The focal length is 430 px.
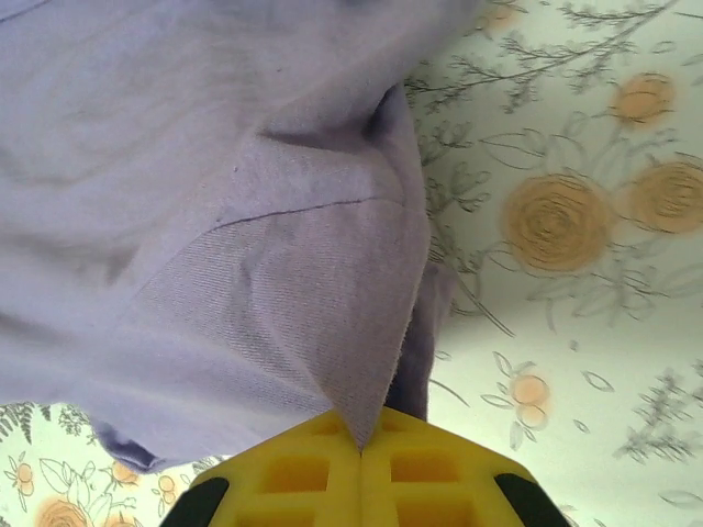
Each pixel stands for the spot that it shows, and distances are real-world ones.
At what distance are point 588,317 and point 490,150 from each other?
0.248 feet

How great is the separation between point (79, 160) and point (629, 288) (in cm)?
27.1

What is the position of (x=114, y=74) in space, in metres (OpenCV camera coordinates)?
(-0.131, -0.103, 0.232)

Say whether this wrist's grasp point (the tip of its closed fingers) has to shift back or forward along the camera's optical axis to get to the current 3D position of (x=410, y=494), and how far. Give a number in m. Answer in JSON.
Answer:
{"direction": "back", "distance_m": 0.034}

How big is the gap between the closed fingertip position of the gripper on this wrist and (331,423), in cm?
1.4

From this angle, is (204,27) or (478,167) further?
(204,27)

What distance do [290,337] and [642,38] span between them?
17.4 centimetres

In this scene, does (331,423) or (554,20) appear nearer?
(331,423)

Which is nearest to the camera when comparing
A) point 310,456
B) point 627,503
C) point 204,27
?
point 310,456

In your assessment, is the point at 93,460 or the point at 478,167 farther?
the point at 93,460

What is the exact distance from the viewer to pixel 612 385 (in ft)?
0.51

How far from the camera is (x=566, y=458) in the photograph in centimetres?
15.8

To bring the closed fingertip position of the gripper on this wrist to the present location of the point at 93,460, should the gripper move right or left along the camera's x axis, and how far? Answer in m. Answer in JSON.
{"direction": "left", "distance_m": 0.140}

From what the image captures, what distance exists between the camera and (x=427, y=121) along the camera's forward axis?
185mm

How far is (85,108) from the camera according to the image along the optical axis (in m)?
0.24

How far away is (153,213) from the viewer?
20.8 centimetres

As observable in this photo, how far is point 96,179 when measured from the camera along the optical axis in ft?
0.74

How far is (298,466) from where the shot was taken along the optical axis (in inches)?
2.82

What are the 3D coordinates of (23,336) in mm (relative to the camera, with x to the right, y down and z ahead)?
(-164, 36, 210)

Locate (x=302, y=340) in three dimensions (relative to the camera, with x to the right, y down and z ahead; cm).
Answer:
(-1.1, 1.6, 9.1)

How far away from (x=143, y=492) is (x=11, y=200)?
0.580ft

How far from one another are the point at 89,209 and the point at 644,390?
26.4 cm

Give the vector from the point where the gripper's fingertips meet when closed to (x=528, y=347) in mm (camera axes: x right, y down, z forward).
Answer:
(66, -3, 72)

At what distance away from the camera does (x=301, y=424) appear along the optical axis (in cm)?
8.1

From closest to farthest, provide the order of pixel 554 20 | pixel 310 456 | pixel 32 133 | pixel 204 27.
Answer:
pixel 310 456
pixel 554 20
pixel 204 27
pixel 32 133

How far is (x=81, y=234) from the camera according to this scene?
0.22 meters
